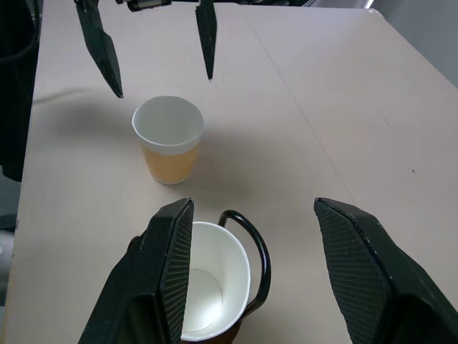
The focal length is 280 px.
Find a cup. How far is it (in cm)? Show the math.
Position in the image: (167, 123)
Opposite edges: (158, 96), (188, 176)
Size in the image = √((188 - 158)² + (176 - 96)²) = 85 px
Actual size ≈ 9.9 cm
Depth = focal length × actual size / size in the image = 280 × 9.9 / 85 = 32.6 cm
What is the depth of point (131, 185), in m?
0.340
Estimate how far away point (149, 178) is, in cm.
35.0
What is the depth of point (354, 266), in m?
0.074
